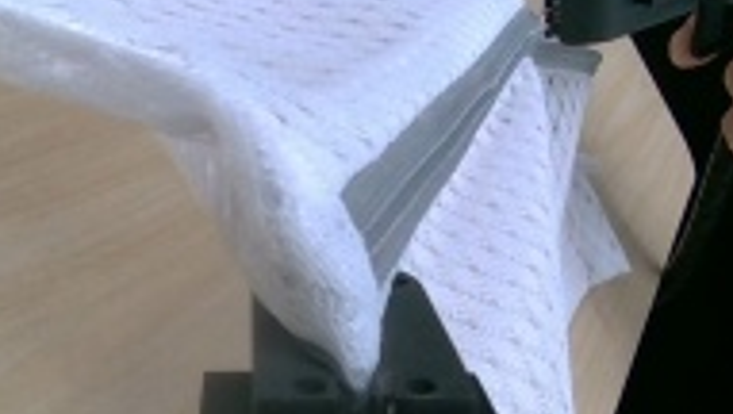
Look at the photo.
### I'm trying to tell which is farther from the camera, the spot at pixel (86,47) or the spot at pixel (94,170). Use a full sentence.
For the spot at pixel (86,47) versus the spot at pixel (94,170), the deeper object is the spot at pixel (94,170).

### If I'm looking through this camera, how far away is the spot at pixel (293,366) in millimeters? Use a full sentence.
The distance from the camera to the spot at pixel (293,366) is 87 millimetres.

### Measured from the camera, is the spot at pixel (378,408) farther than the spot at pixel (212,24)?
No

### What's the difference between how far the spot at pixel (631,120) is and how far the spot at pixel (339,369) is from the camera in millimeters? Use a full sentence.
The difference in camera distance, the spot at pixel (631,120) minus the spot at pixel (339,369), is 408 millimetres.

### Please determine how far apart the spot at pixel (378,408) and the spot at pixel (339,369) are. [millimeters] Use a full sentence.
The 3D distance between the spot at pixel (378,408) and the spot at pixel (339,369) comes to 8 millimetres.

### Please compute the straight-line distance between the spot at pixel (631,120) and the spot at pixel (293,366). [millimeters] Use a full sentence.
The direct distance between the spot at pixel (631,120) and the spot at pixel (293,366) works out to 442 millimetres.

